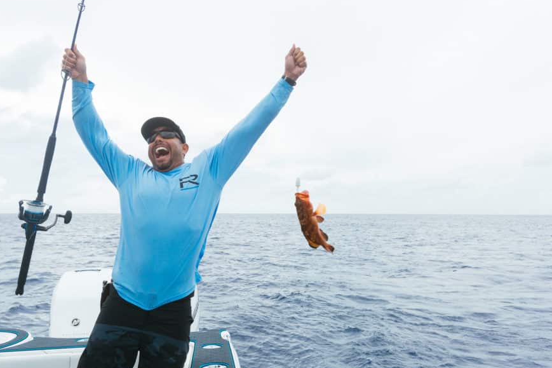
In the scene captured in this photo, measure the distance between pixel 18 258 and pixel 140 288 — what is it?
22.0 metres

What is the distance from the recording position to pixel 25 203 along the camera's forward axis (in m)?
3.23

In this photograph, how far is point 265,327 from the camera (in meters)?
9.51

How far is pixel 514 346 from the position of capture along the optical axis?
872cm

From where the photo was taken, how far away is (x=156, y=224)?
2540mm

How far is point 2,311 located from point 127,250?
33.1ft

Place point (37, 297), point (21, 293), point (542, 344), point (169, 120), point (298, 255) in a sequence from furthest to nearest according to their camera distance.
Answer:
1. point (298, 255)
2. point (37, 297)
3. point (542, 344)
4. point (21, 293)
5. point (169, 120)

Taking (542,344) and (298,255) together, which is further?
(298,255)

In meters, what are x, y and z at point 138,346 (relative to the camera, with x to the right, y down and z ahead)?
(-0.87, 1.03, 2.53)

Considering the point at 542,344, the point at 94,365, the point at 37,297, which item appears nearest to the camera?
the point at 94,365

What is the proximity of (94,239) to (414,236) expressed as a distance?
111 feet

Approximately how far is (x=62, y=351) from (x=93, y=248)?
24.7 metres

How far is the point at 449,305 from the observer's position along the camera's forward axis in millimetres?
11997

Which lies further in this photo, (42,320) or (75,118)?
(42,320)

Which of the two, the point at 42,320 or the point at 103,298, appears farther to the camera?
the point at 42,320

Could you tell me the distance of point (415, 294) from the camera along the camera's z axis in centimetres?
1337

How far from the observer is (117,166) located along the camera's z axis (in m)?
2.86

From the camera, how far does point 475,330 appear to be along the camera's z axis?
971 cm

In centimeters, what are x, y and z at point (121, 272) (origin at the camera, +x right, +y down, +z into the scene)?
(-103, 59, 263)

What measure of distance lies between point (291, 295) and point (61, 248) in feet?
63.9

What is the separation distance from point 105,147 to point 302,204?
5.40ft

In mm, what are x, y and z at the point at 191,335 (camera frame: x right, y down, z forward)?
(-951, 1702, 4477)

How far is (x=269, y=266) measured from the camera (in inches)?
760
